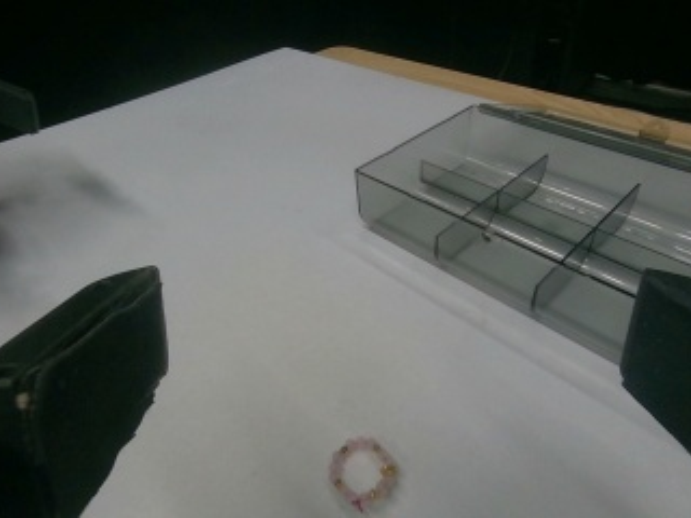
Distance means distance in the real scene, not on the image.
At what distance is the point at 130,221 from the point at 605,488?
31.9 cm

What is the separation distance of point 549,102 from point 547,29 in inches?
51.60

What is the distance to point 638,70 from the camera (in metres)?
1.503

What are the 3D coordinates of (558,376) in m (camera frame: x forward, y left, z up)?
(0.213, -0.097, -0.054)

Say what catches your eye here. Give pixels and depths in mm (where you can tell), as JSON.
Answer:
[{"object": "box", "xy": [558, 227], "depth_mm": 274}, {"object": "beaded ring", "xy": [363, 473]}]

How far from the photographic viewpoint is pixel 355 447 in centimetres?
19.4

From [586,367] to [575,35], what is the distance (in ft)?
5.259

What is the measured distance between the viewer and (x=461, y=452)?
18.9cm

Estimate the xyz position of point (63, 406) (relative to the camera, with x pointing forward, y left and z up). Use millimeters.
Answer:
(57, 35, -18)

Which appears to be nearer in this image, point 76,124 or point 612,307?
point 612,307

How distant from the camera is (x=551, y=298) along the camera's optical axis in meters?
0.219

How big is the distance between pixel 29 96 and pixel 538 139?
0.325 metres

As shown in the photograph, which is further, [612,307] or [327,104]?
[327,104]

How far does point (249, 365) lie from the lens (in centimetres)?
23.0

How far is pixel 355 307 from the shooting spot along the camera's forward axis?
255 millimetres

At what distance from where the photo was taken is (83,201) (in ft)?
1.181

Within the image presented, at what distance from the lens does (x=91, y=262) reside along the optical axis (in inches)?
11.88

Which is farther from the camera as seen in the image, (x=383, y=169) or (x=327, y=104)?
(x=327, y=104)
